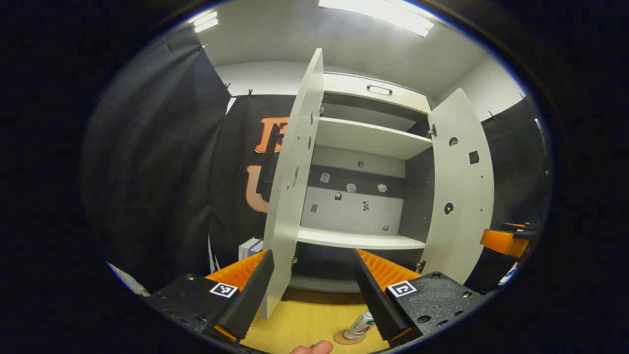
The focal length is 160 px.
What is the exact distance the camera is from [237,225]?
856 millimetres

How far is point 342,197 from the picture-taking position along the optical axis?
0.724 meters

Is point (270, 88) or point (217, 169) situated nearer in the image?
point (217, 169)

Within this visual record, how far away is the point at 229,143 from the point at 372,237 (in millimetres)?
990

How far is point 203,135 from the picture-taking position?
68.5cm

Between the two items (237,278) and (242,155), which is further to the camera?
(242,155)

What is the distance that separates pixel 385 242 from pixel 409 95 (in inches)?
27.11

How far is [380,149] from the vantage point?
671mm

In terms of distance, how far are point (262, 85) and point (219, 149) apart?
736mm

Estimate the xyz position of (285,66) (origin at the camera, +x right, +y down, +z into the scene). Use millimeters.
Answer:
(-270, -1248, 1132)

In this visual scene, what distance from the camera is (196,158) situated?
659 millimetres

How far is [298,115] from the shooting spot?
0.224 metres

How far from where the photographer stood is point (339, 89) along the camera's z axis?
502 millimetres

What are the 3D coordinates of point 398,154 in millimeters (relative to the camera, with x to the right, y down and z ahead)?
(416, -142, 678)

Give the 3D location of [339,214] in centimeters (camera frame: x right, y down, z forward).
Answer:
(12.5, 18.3, 71.2)

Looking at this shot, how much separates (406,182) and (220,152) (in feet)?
3.547

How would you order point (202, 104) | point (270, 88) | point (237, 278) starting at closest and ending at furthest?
1. point (237, 278)
2. point (202, 104)
3. point (270, 88)

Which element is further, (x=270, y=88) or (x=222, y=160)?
(x=270, y=88)

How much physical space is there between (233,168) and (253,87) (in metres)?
0.825

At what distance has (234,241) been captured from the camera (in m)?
0.828

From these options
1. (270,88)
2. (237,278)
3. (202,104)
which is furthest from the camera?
(270,88)

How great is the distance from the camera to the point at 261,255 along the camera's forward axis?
0.131m

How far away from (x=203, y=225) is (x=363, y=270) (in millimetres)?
905
